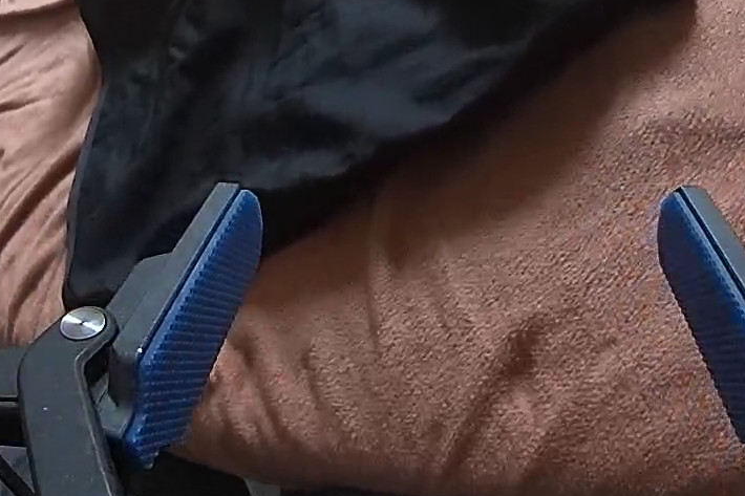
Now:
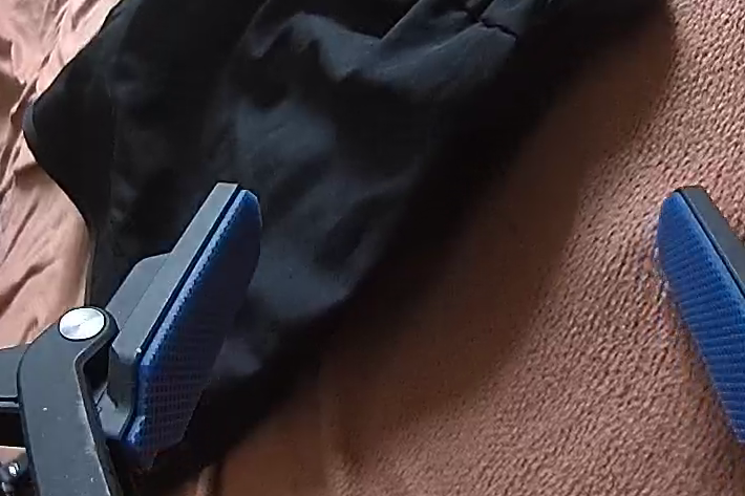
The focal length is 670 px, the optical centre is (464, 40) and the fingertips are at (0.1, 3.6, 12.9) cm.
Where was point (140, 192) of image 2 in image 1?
[206, 39]
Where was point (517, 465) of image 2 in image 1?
[548, 258]
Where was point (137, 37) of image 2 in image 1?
out of view
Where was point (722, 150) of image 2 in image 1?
[716, 81]
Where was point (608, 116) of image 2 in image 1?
[640, 49]
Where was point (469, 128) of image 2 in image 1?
[567, 25]
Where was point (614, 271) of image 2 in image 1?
[637, 136]
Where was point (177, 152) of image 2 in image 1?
[252, 15]
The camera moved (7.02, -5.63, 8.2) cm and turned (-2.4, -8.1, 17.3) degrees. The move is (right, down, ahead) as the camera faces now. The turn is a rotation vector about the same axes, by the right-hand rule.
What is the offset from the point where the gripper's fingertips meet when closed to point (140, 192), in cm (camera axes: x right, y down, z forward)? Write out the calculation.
In image 1: (206, 39)
Lens distortion: too large to triangulate
Depth by eye: about 22.7 cm
Right of the camera: about -12.2 cm
Down from the camera: about 5.7 cm
Offset = (right, down, depth) - fingertips = (-12.2, 5.7, 22.7) - (0.1, 3.6, 12.9) = (-12.3, 2.1, 9.8) cm
Is that point where the fingertips would close? no
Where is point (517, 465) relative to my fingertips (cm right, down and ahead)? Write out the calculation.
In image 1: (548, 258)
Lens distortion: too large to triangulate
Depth by eye: about 14.7 cm
Right of the camera: about 1.4 cm
Down from the camera: about 10.9 cm
Offset = (right, down, depth) - fingertips = (1.4, 10.9, 14.7) - (0.1, 3.6, 12.9) = (1.3, 7.3, 1.8) cm
Is that point where the fingertips would close? no
